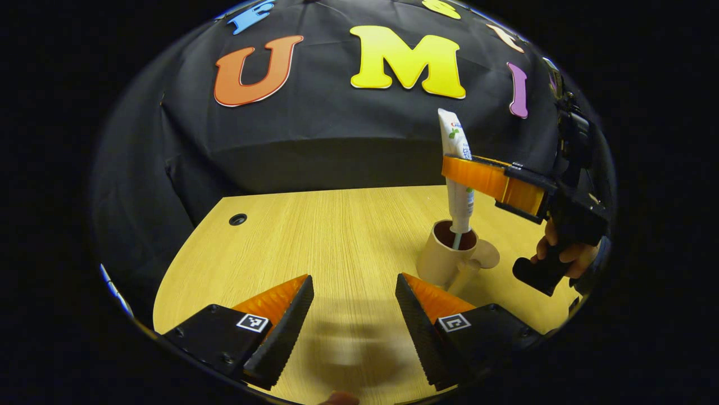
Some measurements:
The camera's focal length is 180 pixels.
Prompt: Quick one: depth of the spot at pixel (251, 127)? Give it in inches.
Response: 15.3 inches.

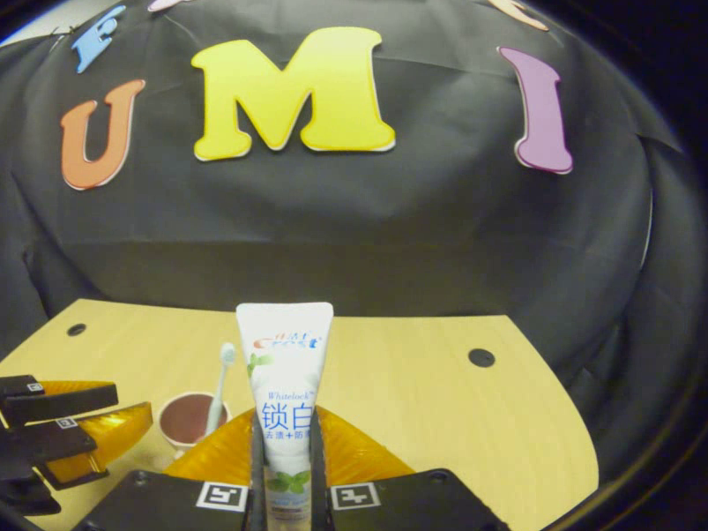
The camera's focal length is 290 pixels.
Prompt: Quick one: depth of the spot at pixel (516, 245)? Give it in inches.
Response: 20.9 inches.

